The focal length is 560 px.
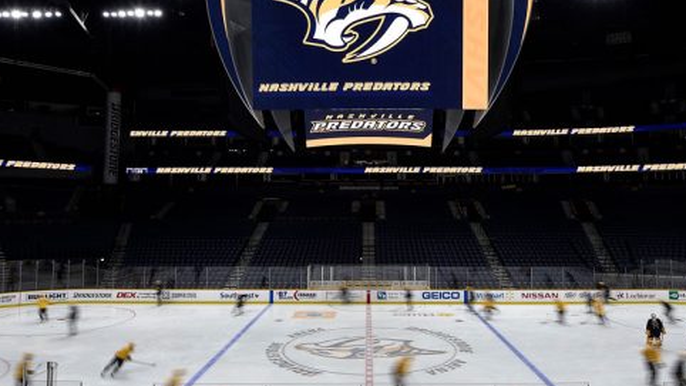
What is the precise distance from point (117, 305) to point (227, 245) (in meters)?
9.78

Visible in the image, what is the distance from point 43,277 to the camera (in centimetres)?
3333

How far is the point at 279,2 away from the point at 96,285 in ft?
76.5

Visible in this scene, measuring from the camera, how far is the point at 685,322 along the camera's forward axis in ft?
87.0

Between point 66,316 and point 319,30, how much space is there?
66.7 feet

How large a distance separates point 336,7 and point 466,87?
5199 millimetres

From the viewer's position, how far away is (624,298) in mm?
31926

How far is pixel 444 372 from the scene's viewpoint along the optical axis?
17.8 meters

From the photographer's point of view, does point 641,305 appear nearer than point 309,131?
No

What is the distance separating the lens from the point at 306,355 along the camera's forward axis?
20214 mm

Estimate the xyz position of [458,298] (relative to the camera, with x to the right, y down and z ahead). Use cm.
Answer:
(685, 618, 3289)

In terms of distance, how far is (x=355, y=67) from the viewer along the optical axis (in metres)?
19.2

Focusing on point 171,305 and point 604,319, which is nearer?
point 604,319

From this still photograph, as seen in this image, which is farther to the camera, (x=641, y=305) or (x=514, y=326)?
(x=641, y=305)

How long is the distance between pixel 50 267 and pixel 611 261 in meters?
35.5

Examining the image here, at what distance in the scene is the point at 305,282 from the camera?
33.7 m

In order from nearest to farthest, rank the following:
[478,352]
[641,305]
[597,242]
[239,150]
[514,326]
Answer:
[478,352] → [514,326] → [641,305] → [597,242] → [239,150]

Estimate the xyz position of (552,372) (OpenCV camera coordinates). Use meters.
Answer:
(6.67, 5.67, 17.67)

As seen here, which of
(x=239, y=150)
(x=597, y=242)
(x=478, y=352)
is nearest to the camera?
(x=478, y=352)

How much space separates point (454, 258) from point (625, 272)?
10942mm

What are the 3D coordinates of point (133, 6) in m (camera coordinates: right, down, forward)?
(-12.41, -11.08, 33.46)

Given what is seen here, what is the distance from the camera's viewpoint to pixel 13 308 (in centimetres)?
3155

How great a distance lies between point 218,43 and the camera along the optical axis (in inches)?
766
